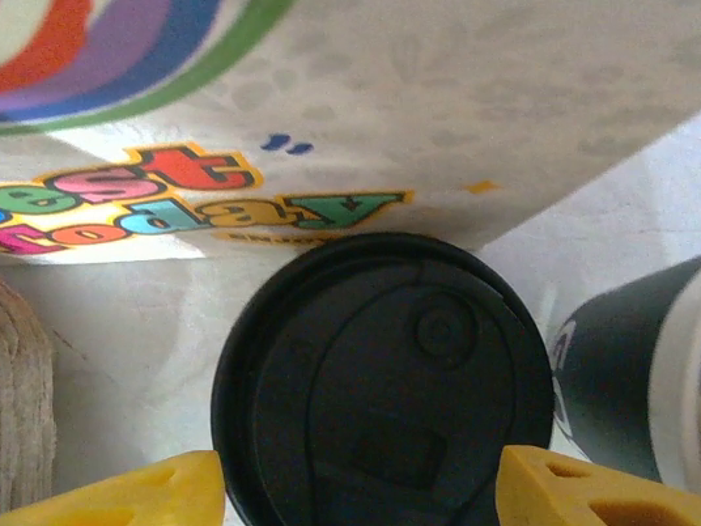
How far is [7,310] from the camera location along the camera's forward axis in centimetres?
14.3

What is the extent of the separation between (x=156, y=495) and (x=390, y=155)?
0.065m

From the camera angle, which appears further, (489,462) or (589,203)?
(589,203)

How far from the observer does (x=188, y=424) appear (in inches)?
7.54

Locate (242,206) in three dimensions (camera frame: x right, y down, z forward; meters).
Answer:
(-0.026, -0.013, 0.123)

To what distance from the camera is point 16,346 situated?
0.457 feet

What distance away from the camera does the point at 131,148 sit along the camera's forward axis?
0.276 feet

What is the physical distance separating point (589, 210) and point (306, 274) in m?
0.131

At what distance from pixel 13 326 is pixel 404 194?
0.114 m

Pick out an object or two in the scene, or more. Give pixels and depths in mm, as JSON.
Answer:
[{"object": "takeout coffee", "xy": [382, 401], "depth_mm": 113}]

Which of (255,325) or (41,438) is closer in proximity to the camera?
(255,325)

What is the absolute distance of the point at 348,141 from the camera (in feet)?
0.274

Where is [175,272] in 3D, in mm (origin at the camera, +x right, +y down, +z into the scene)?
(-68, 4, 199)

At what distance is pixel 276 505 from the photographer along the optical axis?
104 mm

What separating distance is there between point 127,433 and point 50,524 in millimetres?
136

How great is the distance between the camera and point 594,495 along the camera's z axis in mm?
70

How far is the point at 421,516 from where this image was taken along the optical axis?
0.111m

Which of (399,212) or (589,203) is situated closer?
(399,212)
